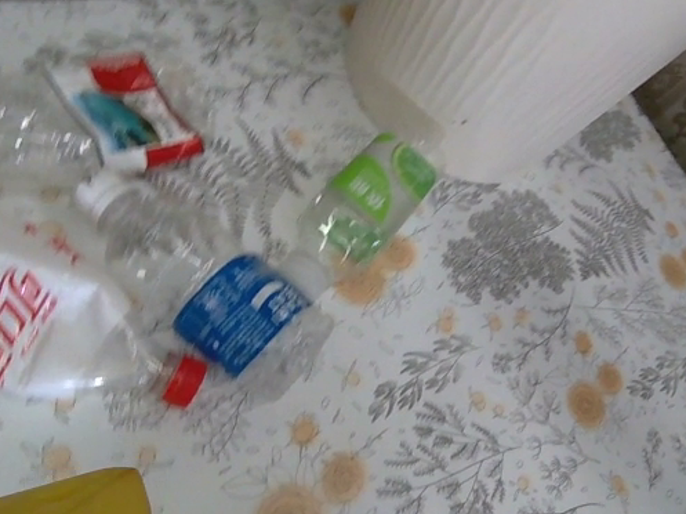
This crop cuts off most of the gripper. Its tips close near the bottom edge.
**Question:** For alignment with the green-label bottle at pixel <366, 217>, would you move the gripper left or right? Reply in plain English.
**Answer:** The answer is left.

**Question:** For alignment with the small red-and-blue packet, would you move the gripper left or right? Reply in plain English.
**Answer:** The answer is left.

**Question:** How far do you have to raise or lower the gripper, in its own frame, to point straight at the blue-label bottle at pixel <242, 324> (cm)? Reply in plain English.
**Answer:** Go 6.8 cm down.

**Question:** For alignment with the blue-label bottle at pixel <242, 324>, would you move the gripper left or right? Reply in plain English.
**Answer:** The answer is left.

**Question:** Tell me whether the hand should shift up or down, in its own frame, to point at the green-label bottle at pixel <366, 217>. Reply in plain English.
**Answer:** Move the gripper down.

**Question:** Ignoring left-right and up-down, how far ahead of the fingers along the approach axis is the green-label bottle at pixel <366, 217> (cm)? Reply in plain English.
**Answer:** That'd be 27.1 cm.

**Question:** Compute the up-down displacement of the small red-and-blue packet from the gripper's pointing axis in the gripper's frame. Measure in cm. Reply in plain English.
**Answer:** Roughly 3.1 cm up.

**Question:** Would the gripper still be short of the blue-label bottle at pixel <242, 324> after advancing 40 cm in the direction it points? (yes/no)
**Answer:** No.

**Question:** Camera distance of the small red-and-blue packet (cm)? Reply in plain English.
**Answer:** It's about 33.2 cm away.

